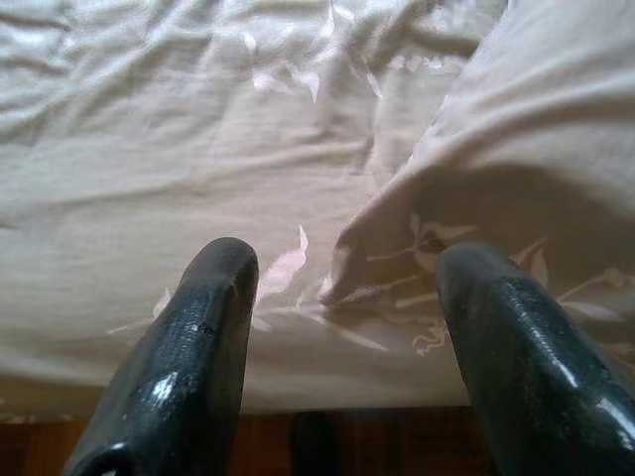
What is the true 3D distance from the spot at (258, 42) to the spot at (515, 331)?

~375mm

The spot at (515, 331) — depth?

~67mm

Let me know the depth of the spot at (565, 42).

~241mm

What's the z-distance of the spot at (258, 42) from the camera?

~372mm

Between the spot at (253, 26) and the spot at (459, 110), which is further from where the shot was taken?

the spot at (253, 26)

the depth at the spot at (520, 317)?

~68mm

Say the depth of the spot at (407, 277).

~290mm

